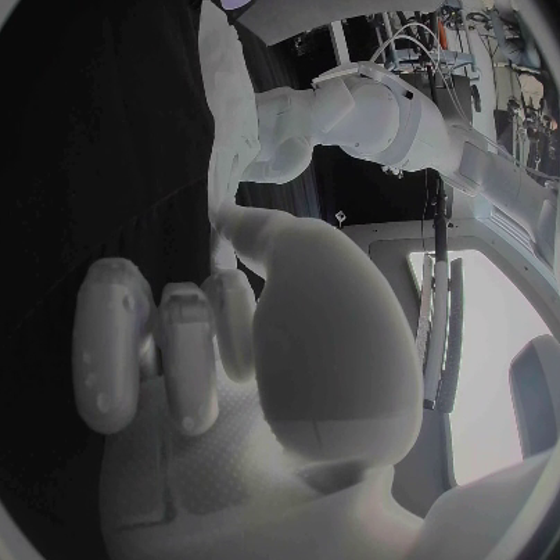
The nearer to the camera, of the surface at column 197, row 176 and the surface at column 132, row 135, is the surface at column 132, row 135.
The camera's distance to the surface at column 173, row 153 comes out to 471 millimetres.
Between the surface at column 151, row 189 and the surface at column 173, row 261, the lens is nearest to the surface at column 151, row 189.
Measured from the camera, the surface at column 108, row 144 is 280 millimetres away.
